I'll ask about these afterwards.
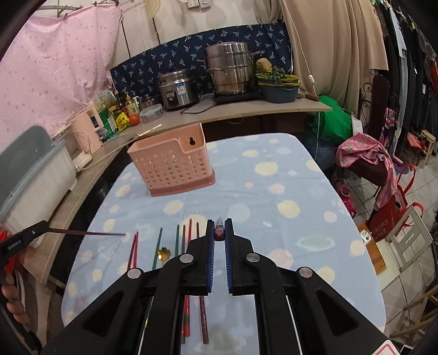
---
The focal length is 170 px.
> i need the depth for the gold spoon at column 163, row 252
293 millimetres
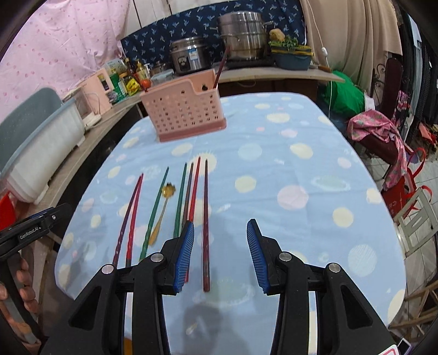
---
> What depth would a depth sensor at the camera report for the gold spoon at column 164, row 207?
277 millimetres
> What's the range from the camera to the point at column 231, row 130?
392 millimetres
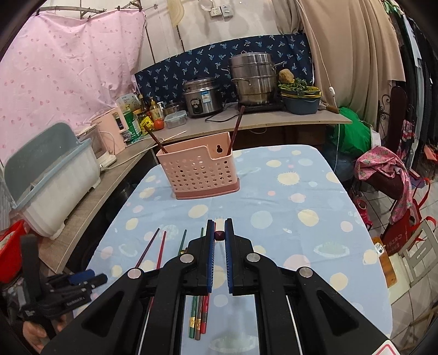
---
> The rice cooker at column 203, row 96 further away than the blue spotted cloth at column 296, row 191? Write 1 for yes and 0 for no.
1
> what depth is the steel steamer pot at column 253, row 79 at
796 millimetres
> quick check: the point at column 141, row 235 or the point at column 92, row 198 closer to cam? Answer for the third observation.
the point at column 141, row 235
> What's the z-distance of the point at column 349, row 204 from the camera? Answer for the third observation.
313 millimetres
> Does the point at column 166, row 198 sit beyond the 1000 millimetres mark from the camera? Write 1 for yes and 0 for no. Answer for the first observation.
0
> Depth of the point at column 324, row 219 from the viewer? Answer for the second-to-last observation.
202 millimetres
